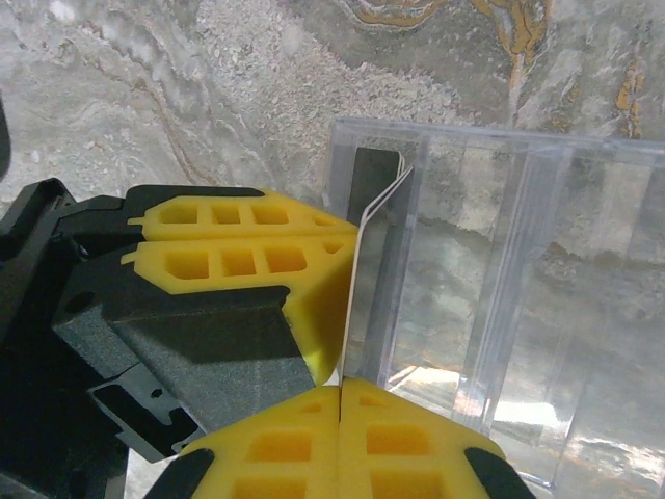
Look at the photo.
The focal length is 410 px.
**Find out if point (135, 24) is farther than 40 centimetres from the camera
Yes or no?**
no

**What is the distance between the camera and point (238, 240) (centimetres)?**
10.4

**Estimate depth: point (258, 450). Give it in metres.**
0.069

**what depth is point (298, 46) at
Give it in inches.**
7.0

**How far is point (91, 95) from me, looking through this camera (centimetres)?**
26.9

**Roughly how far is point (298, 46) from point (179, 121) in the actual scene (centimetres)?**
8.8

